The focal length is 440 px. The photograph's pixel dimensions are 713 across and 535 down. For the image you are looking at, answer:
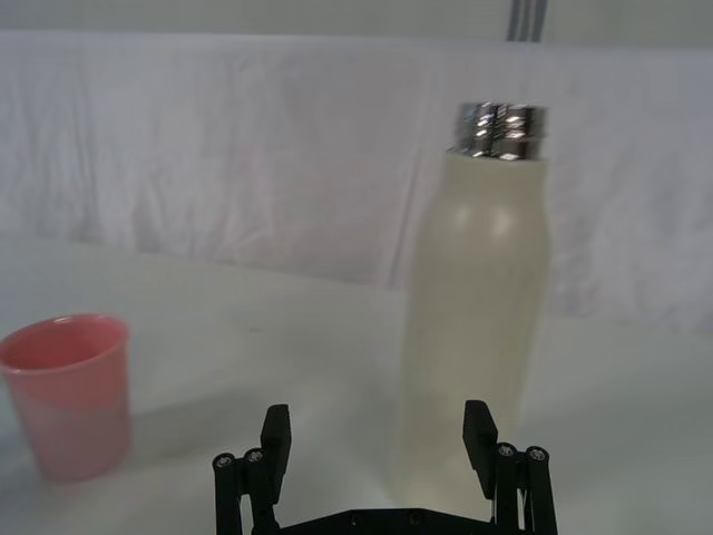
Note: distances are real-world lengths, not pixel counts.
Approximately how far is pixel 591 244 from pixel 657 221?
7.8 centimetres

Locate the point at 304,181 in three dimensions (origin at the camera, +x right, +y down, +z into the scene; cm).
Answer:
(-8.0, -13.3, 62.4)

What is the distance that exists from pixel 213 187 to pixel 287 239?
13.9 centimetres

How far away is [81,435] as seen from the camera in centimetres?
25.3

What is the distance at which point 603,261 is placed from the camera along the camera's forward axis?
22.01 inches

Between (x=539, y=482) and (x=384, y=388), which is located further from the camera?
(x=384, y=388)

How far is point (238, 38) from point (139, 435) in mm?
519

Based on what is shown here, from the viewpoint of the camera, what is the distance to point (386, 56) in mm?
543

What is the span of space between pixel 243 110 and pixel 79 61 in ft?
0.91

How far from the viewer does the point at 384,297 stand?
555mm

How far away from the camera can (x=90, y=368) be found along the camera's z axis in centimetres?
24.1

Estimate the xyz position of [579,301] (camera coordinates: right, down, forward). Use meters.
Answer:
(0.292, 0.036, 0.582)

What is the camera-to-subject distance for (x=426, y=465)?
231 millimetres

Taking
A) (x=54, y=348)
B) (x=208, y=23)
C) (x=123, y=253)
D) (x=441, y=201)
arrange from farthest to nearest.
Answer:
(x=208, y=23)
(x=123, y=253)
(x=54, y=348)
(x=441, y=201)

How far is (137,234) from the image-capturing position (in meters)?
0.72

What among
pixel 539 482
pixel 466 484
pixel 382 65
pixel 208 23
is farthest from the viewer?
pixel 208 23

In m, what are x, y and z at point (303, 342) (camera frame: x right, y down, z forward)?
(-0.057, 0.068, 0.435)

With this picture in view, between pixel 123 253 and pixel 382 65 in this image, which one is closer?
pixel 382 65

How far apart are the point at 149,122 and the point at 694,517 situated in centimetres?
74.9

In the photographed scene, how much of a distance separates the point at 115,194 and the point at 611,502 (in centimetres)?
75.8

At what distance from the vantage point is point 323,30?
0.79 meters

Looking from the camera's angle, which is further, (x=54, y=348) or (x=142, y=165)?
(x=142, y=165)

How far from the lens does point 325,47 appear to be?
0.56 m
